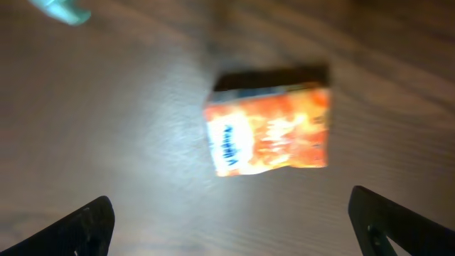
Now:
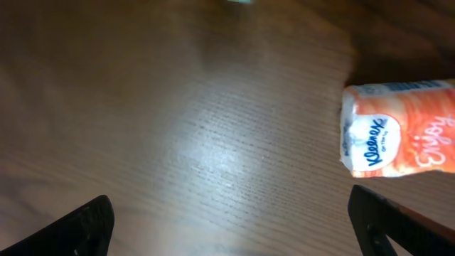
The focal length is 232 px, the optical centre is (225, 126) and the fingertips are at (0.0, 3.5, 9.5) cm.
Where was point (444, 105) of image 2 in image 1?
[278, 110]
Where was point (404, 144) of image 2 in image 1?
[255, 146]
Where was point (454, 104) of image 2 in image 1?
[285, 109]
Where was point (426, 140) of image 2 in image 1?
[271, 141]
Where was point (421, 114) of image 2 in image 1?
[263, 118]
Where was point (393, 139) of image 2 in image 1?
[245, 141]
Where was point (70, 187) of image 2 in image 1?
out of view
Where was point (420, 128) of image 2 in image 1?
[264, 131]
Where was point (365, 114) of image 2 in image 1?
[215, 120]
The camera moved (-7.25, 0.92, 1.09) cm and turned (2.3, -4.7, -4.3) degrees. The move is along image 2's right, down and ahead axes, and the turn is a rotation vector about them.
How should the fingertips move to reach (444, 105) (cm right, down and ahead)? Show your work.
Match in image 1: (278, 110)
Lens distortion: small
With the camera's turn undone = (278, 110) rotated by (-2.3, 4.7, 4.3) degrees = (299, 124)
Shift in x = 299 - 444 = -145 px
Pixels from centre = 299 - 225 = 74 px
Depth = (focal length × move right - pixels from centre × move ahead) / shift = (232 × (-7.25) - 74 × 1.09) / (-145) = (-1682 - 80.66) / (-145) = -1762.66 / (-145) = 12.2 cm
Right of the camera ≈ 11.7 cm
Down from the camera ≈ -1.1 cm
From the fingertips = (right, down, depth) - fingertips = (11.7, -1.1, 12.2) - (0.0, 3.5, 9.5) = (11.7, -4.6, 2.7) cm
Would the fingertips close on that exact spot? no
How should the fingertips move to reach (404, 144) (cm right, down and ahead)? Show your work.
Match in image 1: (255, 146)
Lens distortion: small
With the camera's turn undone = (255, 146) rotated by (-2.3, 4.7, 4.3) degrees = (273, 159)
Shift in x = 273 - 404 = -131 px
Pixels from centre = 273 - 225 = 48 px
Depth = (focal length × move right - pixels from centre × move ahead) / shift = (232 × (-7.25) - 48 × 1.09) / (-131) = (-1682 - 52.32) / (-131) = -1734.32 / (-131) = 13.2 cm
Right of the camera ≈ 10.4 cm
Down from the camera ≈ 1.0 cm
From the fingertips = (right, down, depth) - fingertips = (10.4, 1.0, 13.2) - (0.0, 3.5, 9.5) = (10.4, -2.5, 3.7) cm
Would the fingertips close on that exact spot? no
